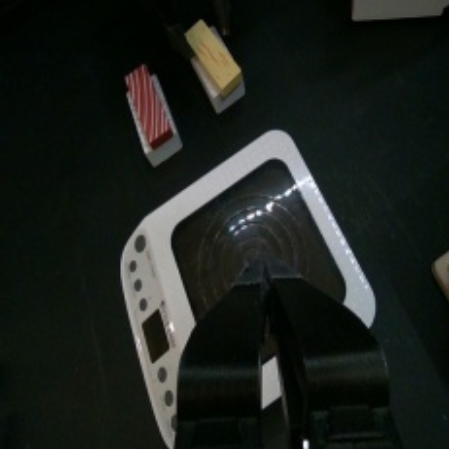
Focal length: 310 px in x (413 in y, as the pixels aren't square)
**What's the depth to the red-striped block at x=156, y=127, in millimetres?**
317

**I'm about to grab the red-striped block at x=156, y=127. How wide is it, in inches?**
1.1

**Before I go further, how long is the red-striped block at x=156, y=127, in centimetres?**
8.2

